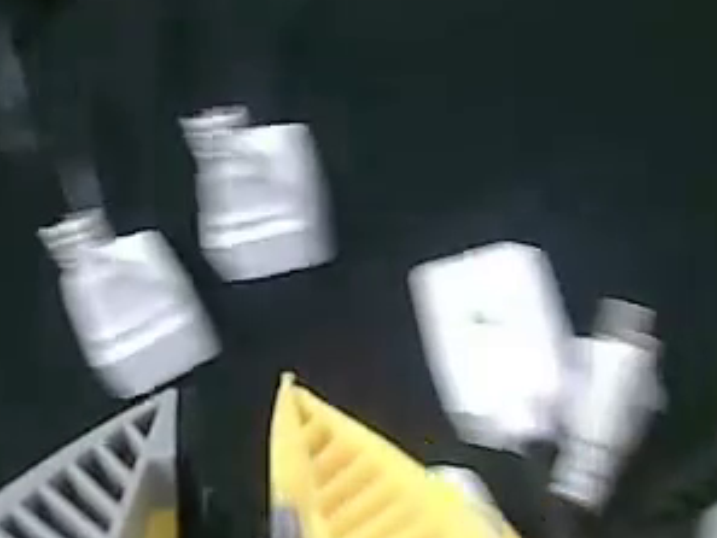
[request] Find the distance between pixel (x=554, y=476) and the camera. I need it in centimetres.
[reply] Approximately 26.7 cm
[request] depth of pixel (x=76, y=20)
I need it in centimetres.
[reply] Approximately 45.9 cm
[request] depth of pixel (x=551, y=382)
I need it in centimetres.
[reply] Approximately 26.5 cm
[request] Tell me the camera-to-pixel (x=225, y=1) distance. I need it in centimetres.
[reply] Approximately 43.4 cm
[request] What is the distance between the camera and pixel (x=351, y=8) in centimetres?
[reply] Approximately 40.8 cm
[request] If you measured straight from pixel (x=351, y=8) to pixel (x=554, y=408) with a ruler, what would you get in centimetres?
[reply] Approximately 20.0 cm
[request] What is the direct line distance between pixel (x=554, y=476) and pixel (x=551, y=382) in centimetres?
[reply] Approximately 2.2 cm
